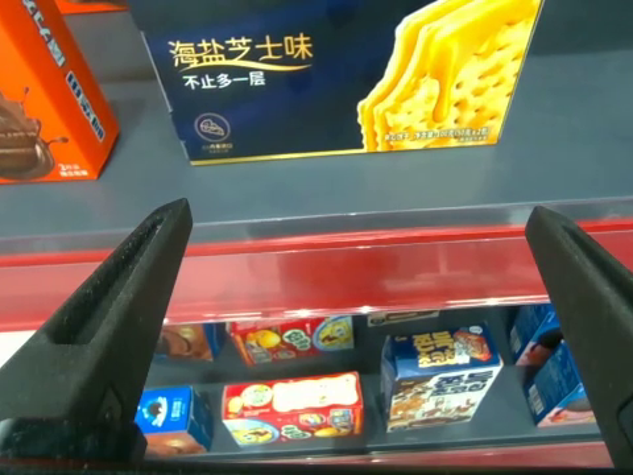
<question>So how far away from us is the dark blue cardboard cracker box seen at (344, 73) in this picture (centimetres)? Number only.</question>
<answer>24</answer>
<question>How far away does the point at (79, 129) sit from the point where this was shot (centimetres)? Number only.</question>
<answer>26</answer>
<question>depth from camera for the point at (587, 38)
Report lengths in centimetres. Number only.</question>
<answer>33</answer>
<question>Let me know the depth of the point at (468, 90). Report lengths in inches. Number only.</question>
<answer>10</answer>
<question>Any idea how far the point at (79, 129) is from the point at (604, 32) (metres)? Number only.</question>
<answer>0.38</answer>
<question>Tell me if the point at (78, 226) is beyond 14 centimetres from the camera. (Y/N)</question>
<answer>Y.</answer>
